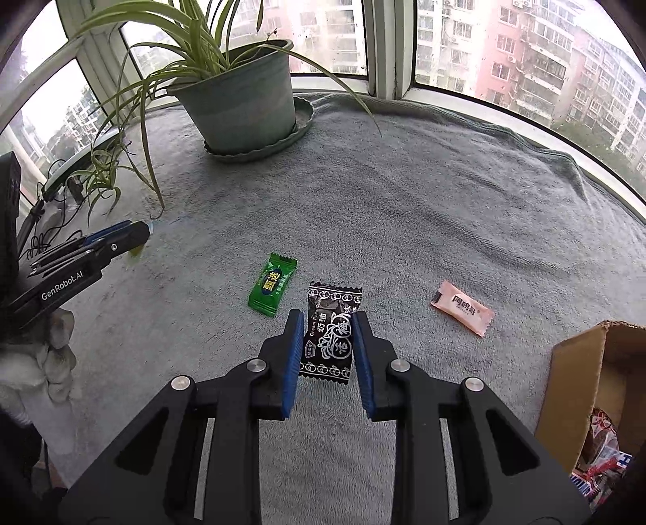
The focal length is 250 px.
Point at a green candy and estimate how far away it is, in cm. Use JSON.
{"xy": [265, 296], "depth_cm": 18.2}
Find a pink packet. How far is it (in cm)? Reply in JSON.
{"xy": [449, 299], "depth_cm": 16.4}
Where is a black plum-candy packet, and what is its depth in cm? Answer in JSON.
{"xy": [326, 358], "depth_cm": 11.5}
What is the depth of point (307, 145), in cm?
27.2
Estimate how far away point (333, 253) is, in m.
0.197
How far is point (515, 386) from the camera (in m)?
0.123
